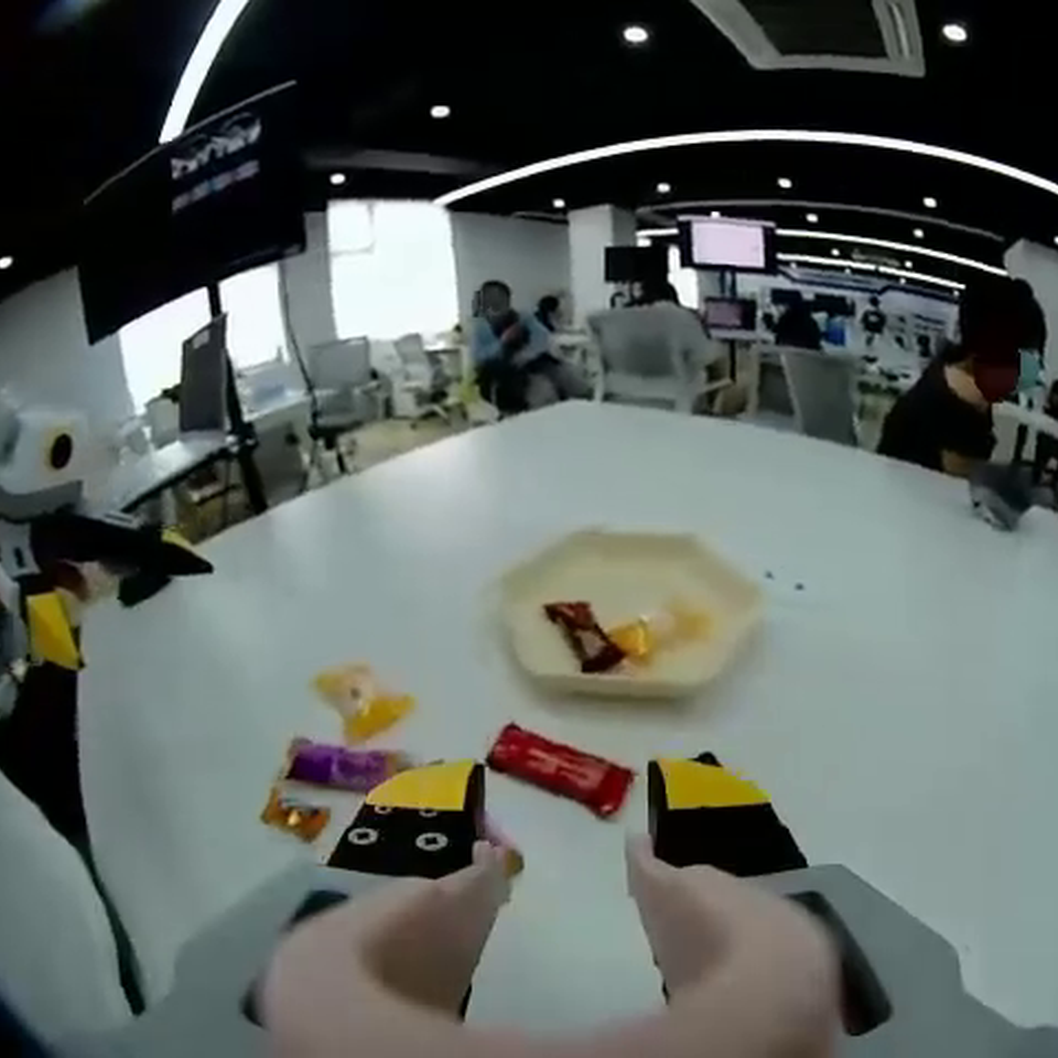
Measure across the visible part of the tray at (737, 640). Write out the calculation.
Real size ≈ 20.7 cm
Edge pixels: (500, 604), (759, 625)
Size in pixels = √((759 − 500)² + (625 − 604)²) = 260 px
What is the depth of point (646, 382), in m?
1.861
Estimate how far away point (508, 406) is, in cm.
266.9
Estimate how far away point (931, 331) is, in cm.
402.7
